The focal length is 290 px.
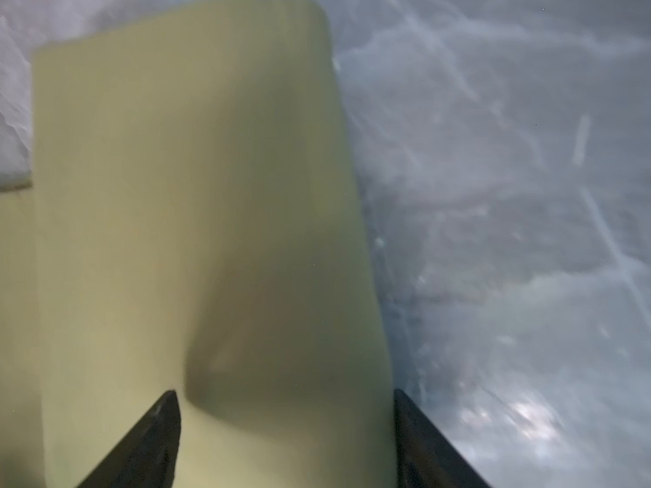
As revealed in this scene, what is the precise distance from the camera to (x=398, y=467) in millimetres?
91

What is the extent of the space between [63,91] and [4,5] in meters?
0.056

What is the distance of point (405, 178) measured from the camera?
98 millimetres

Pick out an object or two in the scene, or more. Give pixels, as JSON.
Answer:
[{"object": "olive cloth", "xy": [190, 188]}]

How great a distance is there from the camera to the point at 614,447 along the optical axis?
0.100m

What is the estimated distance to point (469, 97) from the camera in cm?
9.2

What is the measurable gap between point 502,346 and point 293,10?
0.391 ft

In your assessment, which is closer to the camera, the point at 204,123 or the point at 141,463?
the point at 141,463

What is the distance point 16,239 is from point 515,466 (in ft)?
0.727

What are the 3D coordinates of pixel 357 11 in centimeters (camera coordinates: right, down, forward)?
(0.9, -6.8, 9.3)

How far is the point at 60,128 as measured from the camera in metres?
0.111

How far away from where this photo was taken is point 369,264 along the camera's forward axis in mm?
103

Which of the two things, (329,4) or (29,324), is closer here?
(329,4)

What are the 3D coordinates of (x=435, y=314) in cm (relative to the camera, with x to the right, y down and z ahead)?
(3.4, 2.1, 10.2)

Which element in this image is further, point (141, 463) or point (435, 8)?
point (435, 8)

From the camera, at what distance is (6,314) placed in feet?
0.429

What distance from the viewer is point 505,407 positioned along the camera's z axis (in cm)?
10.3

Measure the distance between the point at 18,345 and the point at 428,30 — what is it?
0.221 meters
